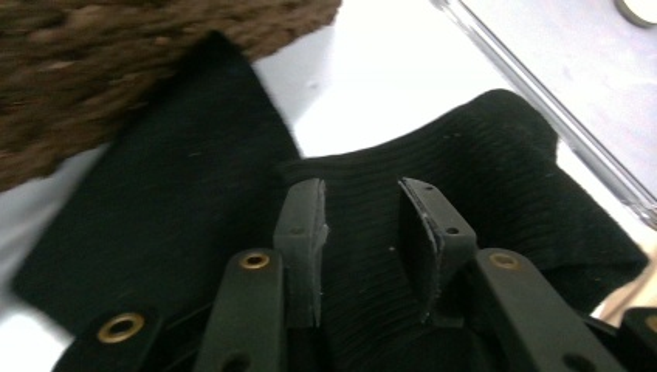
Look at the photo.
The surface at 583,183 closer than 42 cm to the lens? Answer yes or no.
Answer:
yes
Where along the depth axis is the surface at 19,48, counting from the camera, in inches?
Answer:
~3.1 in
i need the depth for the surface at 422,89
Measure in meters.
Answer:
~0.165 m
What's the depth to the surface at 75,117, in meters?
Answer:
~0.098 m
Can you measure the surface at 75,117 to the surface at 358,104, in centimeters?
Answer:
~10.5 cm
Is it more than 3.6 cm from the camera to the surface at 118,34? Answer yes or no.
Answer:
yes
